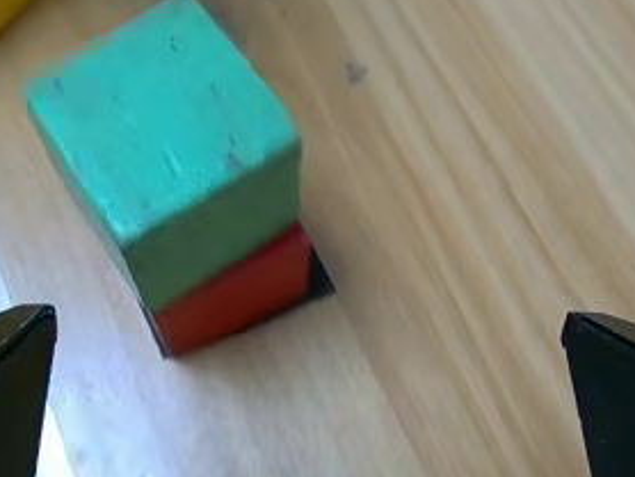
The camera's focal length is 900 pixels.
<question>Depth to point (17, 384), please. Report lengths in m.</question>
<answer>0.106 metres</answer>
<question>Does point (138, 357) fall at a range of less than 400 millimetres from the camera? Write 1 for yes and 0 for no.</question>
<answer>1</answer>
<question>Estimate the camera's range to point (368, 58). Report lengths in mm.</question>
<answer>281 millimetres</answer>
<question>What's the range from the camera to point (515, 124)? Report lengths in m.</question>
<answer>0.272 metres</answer>
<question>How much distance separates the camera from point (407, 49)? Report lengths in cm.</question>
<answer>28.3 centimetres</answer>
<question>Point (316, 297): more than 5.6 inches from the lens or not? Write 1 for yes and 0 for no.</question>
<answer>1</answer>
